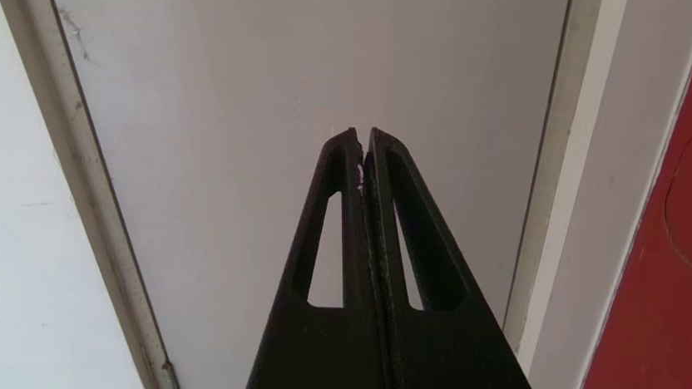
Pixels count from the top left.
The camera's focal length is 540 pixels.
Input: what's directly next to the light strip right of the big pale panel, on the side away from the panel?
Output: A pale grey-white strip of surface is next to it, with a red area beyond that.
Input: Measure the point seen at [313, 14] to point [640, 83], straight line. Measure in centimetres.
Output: 34.1 centimeters
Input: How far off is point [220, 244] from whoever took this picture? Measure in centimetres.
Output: 68.7 centimeters
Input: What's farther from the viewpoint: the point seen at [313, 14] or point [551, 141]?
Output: point [551, 141]
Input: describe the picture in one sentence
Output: A closed black two-finger gripper points toward a plain pale panel with beige edging, with a white surface on the left and a red area on the right.
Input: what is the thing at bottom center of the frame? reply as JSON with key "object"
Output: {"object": "black gripper fingers"}
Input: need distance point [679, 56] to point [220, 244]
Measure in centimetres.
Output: 54.8 centimeters
